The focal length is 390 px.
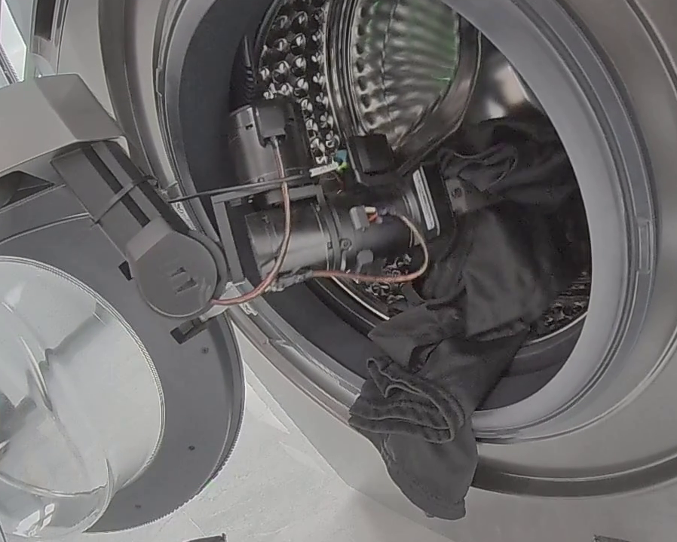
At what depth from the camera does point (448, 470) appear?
9.68 inches

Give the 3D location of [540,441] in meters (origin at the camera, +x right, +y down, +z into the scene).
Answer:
(0.123, 0.103, 0.204)

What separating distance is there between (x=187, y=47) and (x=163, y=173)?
149mm

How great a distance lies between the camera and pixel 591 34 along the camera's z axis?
0.090 m

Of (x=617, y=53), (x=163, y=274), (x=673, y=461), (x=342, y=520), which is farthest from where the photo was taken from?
(x=342, y=520)

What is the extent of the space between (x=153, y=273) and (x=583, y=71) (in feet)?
0.749

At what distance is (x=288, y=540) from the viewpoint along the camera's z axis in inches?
22.84

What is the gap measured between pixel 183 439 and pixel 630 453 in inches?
16.58

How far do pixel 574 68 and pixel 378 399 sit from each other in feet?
0.844

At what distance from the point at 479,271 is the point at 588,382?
139 millimetres

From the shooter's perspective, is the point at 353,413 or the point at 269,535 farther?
the point at 269,535

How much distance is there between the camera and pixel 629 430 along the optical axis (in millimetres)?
151

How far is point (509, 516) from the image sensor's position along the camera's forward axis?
28.5 cm

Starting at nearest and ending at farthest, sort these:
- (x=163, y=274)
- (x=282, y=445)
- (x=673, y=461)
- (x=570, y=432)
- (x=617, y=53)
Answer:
(x=617, y=53) → (x=673, y=461) → (x=570, y=432) → (x=163, y=274) → (x=282, y=445)

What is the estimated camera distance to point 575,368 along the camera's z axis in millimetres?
154

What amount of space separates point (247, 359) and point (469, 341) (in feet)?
0.951

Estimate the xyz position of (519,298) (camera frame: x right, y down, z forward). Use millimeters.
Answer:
(132, 17, 268)

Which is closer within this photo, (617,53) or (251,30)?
(617,53)

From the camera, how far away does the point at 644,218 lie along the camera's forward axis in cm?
10.4

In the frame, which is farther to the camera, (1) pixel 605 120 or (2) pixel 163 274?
(2) pixel 163 274

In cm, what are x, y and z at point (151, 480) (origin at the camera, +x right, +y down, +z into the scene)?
(-23.4, 24.0, 40.9)

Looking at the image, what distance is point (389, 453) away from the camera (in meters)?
0.278

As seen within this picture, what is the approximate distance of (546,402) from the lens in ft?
0.589
